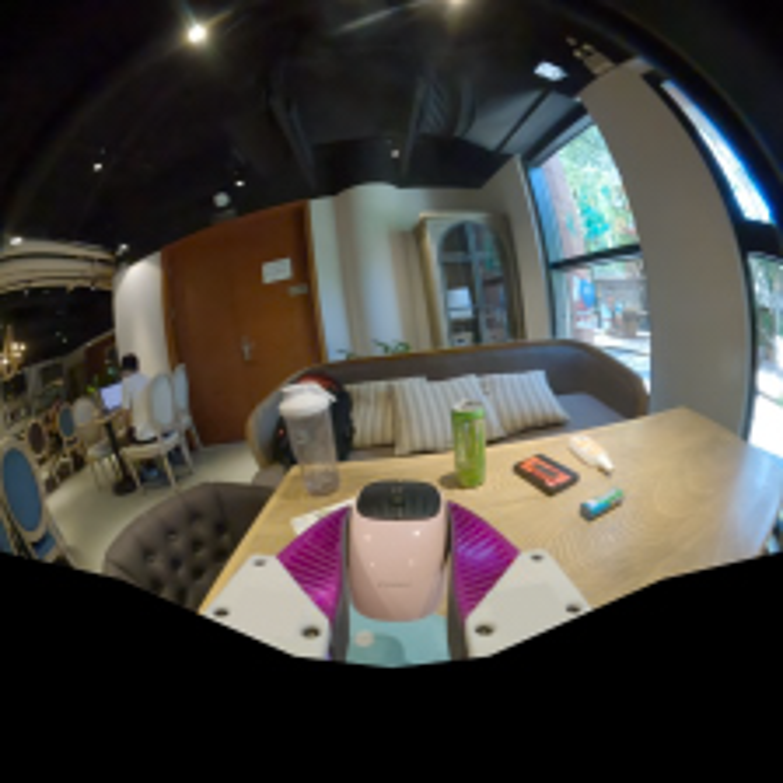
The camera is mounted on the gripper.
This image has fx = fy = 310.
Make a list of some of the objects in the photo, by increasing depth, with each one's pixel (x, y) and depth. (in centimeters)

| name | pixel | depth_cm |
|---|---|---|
| blue green tube | [613, 498] | 36.3 |
| black and orange box | [550, 477] | 47.9 |
| green can | [470, 417] | 49.5 |
| brown tufted armchair | [176, 550] | 53.3 |
| striped pillow | [522, 400] | 128.5 |
| black backpack | [344, 431] | 130.4 |
| brown sofa | [595, 389] | 131.0 |
| striped pillow | [424, 407] | 132.8 |
| striped pillow | [372, 403] | 147.8 |
| blue white chair | [159, 393] | 196.2 |
| blue white chair | [180, 382] | 246.9 |
| glass door cabinet | [470, 270] | 252.3 |

